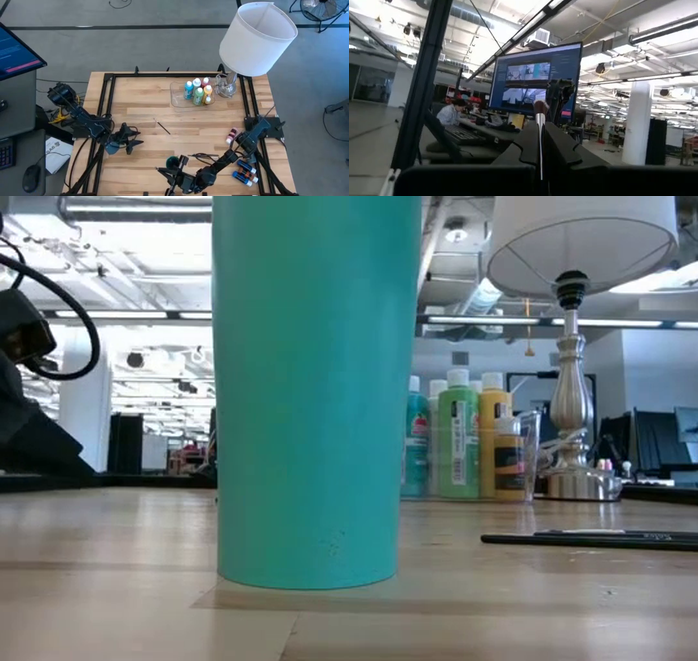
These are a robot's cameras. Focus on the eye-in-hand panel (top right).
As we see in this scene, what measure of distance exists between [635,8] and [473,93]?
13.656 feet

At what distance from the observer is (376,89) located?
4.720 metres

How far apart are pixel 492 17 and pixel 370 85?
3900mm

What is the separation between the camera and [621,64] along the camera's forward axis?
4454 mm

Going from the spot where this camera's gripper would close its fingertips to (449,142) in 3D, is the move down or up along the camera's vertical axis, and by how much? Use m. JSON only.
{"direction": "down", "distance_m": 0.082}

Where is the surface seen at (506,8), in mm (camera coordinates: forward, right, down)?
(3406, -332, -1741)

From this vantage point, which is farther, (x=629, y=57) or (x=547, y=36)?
(x=629, y=57)

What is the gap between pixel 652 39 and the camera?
10.129 ft

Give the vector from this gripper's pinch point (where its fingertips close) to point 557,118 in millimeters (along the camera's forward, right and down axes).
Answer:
(411, 89, 40)

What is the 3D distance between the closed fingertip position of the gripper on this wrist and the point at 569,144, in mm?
36

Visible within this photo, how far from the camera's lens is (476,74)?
16.917ft

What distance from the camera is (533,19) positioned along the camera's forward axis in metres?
2.411

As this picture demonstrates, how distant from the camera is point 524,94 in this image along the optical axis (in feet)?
3.624

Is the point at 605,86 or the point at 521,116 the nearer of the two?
the point at 521,116

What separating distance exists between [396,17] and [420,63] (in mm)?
4957

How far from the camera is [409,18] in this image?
4147 millimetres

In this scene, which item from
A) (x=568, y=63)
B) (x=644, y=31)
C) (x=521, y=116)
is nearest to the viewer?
(x=568, y=63)

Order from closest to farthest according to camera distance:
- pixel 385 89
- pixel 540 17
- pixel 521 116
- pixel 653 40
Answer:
pixel 521 116
pixel 540 17
pixel 653 40
pixel 385 89

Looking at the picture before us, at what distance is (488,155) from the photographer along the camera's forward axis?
0.745 m

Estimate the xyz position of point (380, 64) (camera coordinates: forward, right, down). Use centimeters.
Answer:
(473.6, -386.0, -91.9)

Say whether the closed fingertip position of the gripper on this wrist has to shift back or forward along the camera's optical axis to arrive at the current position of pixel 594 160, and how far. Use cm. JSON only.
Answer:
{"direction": "back", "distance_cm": 4.9}

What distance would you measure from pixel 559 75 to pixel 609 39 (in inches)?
134.33

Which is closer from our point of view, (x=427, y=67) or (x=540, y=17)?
(x=427, y=67)

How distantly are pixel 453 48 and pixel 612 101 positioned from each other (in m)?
4.842

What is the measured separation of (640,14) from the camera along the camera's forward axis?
294.4 centimetres

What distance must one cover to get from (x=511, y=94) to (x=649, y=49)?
12.694 feet

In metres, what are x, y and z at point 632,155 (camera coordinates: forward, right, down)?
(4.840, 3.007, 1.582)
